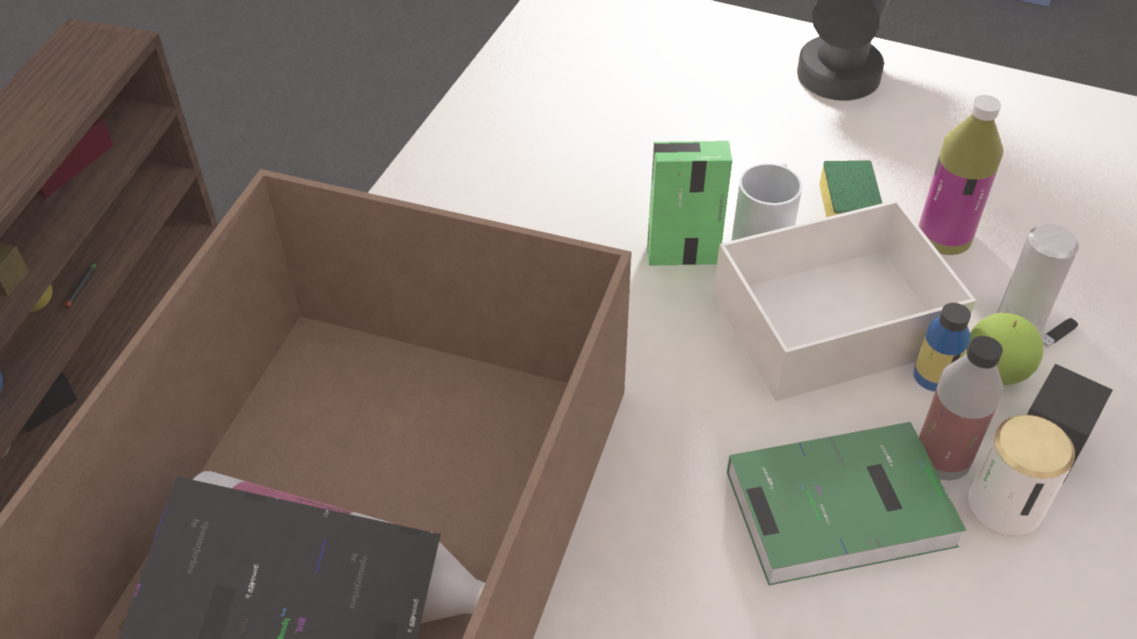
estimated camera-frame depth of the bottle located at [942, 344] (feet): 4
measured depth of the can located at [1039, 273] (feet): 4
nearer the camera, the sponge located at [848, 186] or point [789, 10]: sponge located at [848, 186]
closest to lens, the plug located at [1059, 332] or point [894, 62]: plug located at [1059, 332]
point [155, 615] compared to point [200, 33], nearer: point [155, 615]
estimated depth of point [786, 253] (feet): 5
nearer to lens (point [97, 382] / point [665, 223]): point [665, 223]
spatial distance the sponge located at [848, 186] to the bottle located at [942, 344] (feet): 1
